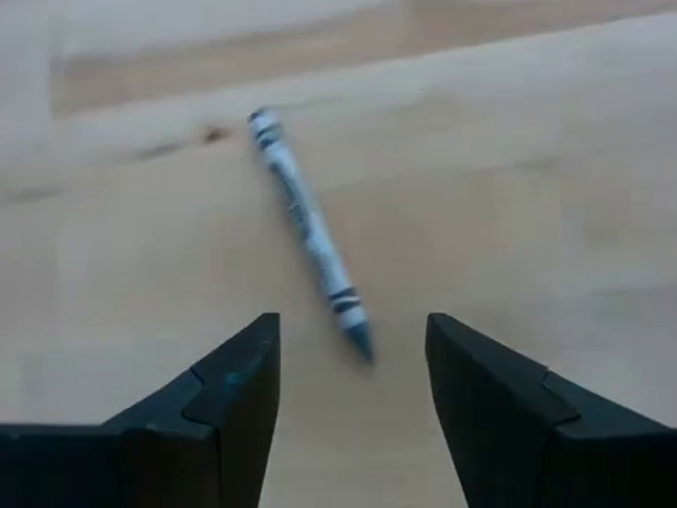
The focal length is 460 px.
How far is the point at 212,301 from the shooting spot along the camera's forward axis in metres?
0.16

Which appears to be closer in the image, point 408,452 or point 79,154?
point 408,452

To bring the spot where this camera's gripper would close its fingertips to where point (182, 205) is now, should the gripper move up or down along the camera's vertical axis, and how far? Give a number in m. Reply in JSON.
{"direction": "up", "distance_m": 0.037}

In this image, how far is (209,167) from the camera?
16.2 centimetres

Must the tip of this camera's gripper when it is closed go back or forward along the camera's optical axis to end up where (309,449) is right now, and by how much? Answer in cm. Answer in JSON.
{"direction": "forward", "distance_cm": 3.8}

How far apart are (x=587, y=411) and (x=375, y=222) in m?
0.10

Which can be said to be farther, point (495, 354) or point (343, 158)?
point (343, 158)

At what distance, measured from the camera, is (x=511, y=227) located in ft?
0.49

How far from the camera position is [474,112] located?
15.6 centimetres

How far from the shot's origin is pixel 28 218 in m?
0.17

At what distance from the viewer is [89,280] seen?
16.1 centimetres

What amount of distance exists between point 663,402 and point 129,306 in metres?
0.17

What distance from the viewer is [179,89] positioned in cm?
16.6

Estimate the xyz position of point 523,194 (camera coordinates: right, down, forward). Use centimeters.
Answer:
(6.0, -2.0, 15.2)

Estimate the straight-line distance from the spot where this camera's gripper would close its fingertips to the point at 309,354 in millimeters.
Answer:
46

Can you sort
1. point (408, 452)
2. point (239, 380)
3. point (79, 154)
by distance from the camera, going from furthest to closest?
point (79, 154)
point (408, 452)
point (239, 380)

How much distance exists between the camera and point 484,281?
0.15 m

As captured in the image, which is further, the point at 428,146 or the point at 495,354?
the point at 428,146

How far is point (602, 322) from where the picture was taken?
14.5cm

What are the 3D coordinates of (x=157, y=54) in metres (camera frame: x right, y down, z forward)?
(-0.068, -0.075, 0.169)

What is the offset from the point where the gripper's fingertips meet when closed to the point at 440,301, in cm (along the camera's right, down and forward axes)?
(2.8, -0.5, 4.0)

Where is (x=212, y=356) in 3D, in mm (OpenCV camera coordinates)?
(-22, 18, 78)

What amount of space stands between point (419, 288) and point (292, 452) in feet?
0.22

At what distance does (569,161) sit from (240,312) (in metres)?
0.12

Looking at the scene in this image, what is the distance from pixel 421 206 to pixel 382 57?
55 mm

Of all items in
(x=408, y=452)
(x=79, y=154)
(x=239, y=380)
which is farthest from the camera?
(x=79, y=154)

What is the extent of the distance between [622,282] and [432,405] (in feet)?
0.23
